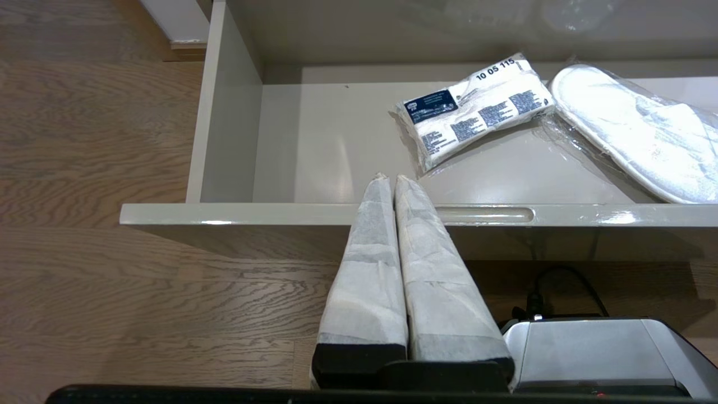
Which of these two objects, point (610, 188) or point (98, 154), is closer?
point (610, 188)

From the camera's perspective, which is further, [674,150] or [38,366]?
[38,366]

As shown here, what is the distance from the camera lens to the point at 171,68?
42.65 inches

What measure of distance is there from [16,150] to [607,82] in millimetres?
1434

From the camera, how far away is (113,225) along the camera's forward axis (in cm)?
94.8

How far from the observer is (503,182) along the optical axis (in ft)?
1.713

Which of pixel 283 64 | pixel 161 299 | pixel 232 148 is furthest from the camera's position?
pixel 161 299

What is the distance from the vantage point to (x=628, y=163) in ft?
1.599

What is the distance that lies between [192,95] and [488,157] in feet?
2.897

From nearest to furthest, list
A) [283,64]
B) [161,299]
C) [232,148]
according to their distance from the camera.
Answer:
[232,148] → [283,64] → [161,299]

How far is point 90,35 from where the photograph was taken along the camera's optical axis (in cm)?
113.4

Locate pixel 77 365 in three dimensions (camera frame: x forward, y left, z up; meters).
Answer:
(0.881, 0.694, -0.384)

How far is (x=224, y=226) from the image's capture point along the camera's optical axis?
31.6 centimetres

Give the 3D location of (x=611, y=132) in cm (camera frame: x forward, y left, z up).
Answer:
(49.7, -34.1, 10.3)

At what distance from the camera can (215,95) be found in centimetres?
40.4

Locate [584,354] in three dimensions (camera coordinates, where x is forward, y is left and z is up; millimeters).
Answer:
(584, -356, -236)

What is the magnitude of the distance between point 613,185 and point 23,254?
1.338 metres

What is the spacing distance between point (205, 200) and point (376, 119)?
28.6cm

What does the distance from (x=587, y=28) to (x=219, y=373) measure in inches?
37.64

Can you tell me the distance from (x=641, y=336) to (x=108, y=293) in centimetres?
113.3

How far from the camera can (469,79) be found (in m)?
0.536

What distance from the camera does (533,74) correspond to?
0.513 m

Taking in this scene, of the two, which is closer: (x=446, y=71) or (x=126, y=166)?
(x=446, y=71)
